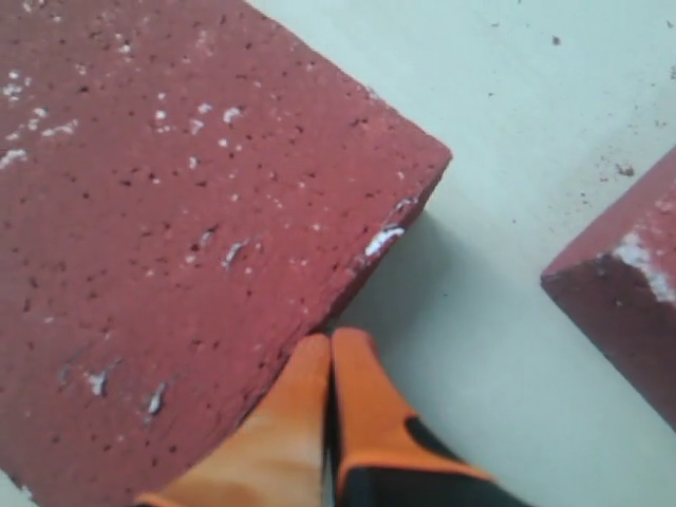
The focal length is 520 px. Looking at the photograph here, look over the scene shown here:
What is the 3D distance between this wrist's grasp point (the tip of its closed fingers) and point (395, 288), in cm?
5.6

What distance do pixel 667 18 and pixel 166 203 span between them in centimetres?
19.6

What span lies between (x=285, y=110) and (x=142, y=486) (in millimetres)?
89

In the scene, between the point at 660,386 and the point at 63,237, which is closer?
the point at 63,237

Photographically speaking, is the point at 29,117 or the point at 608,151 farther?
the point at 608,151

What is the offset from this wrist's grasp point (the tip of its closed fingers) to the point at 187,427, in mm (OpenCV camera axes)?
(-31, 10, -9)

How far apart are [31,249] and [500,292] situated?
0.14 meters

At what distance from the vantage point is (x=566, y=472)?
0.16 meters

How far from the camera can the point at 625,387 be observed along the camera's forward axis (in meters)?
0.17

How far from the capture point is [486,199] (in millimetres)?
180

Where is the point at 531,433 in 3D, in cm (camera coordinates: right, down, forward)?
(6.0, 6.2, 16.2)

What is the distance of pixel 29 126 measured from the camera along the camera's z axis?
12.8 centimetres

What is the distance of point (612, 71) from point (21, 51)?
0.19m

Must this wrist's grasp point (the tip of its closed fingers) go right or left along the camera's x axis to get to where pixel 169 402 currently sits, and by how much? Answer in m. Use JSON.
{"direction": "left", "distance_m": 0.035}

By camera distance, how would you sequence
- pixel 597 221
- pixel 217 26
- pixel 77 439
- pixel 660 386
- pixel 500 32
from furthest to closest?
pixel 500 32 → pixel 597 221 → pixel 660 386 → pixel 217 26 → pixel 77 439

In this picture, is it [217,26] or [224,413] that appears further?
[217,26]

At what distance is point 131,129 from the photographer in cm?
12.7

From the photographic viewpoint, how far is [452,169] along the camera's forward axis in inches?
7.18

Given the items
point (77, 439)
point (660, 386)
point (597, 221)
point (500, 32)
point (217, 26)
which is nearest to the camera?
point (77, 439)

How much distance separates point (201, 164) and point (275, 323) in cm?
4.2

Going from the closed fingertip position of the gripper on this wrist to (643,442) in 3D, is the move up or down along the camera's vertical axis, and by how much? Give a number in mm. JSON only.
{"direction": "down", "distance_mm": 33}

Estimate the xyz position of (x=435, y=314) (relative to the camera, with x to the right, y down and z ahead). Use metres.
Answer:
(0.032, 0.027, 0.170)

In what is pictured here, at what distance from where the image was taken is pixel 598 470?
0.16m

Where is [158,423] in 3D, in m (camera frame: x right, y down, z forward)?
(-0.038, 0.041, 0.112)

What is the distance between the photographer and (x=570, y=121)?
0.19 meters

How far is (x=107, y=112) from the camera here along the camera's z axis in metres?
0.13

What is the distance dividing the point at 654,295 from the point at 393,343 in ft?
0.24
